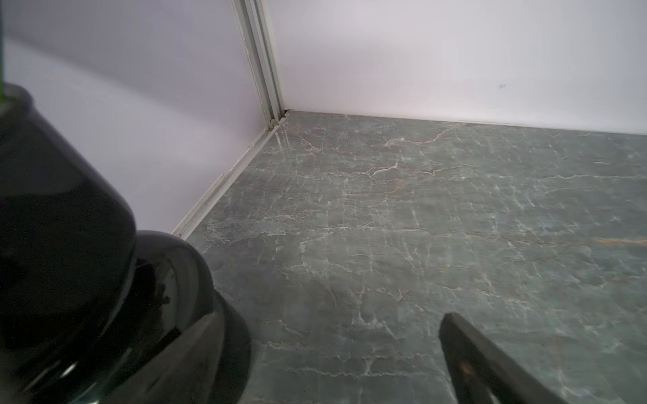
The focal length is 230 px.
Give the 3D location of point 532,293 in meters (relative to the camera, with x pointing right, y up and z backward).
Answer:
(0.169, -0.072, -0.185)

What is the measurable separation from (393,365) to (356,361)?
0.086 feet

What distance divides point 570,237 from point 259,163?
36.5 cm

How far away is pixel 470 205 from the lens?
0.25 metres

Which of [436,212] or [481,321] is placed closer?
[481,321]

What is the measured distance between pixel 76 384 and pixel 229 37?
0.42m

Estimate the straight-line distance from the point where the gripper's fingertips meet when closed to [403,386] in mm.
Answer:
105

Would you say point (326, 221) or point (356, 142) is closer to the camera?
point (326, 221)

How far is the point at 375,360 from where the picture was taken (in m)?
0.17

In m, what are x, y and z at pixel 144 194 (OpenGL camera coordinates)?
(-0.212, 0.005, -0.263)

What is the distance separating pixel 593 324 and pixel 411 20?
15.18 inches

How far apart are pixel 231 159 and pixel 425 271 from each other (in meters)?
0.32

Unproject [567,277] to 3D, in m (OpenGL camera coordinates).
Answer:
(0.203, -0.062, -0.190)

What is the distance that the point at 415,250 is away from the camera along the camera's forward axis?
0.726 ft

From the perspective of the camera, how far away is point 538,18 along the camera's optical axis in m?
0.29

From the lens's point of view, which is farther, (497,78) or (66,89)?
(497,78)

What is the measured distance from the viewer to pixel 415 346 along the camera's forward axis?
0.554ft

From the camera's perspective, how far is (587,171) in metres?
0.27

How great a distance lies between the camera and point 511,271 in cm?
19.9

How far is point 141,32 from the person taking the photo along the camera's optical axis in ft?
0.82

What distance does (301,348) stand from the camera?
0.577 ft

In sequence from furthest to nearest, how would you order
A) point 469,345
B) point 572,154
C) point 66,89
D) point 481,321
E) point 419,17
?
point 419,17 > point 572,154 > point 66,89 > point 481,321 > point 469,345

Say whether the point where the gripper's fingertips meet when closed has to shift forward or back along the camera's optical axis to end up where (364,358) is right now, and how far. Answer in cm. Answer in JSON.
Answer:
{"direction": "forward", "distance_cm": 7.2}

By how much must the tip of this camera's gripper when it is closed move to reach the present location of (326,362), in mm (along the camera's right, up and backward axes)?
(0, -63, -73)

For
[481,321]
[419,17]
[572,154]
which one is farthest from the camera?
[419,17]

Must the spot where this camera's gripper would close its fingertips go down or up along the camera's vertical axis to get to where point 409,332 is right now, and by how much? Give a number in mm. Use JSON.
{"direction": "down", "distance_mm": 46}

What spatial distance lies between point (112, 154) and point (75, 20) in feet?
0.36
